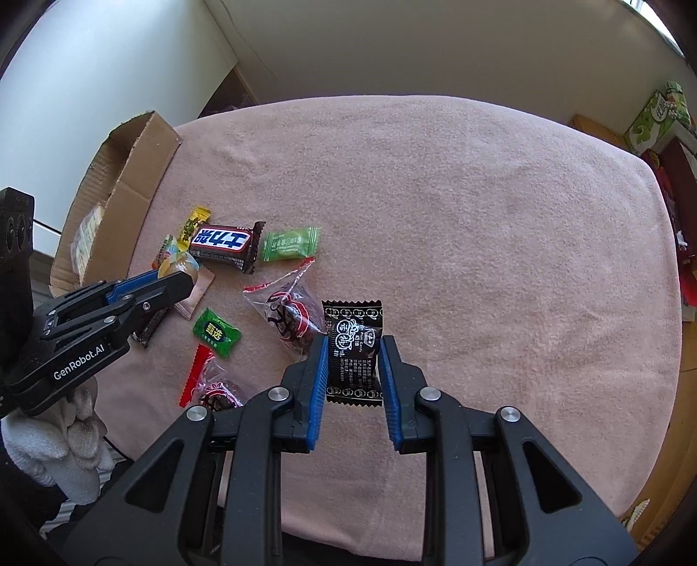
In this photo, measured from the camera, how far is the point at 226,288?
0.673 feet

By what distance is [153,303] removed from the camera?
0.126m

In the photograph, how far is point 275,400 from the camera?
75 millimetres

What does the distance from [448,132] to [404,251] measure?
0.392 ft

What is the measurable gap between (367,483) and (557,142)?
33.2 centimetres

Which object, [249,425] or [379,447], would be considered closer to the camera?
[249,425]

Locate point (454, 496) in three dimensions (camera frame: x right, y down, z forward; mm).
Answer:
(23, 47, 41)

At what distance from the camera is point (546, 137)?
0.177 metres

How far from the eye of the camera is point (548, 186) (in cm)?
16.9

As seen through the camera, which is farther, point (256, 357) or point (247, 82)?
point (247, 82)

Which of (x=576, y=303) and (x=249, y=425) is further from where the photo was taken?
(x=576, y=303)

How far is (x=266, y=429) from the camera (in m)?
0.062

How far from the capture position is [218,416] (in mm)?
69

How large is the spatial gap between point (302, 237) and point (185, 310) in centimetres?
12.5

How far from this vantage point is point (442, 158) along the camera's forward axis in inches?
7.60

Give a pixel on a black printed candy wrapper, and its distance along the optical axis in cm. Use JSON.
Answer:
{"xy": [354, 352], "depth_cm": 11.6}

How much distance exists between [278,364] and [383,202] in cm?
14.2

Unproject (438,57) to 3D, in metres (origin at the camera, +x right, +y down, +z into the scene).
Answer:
(0.201, -0.494, 0.423)
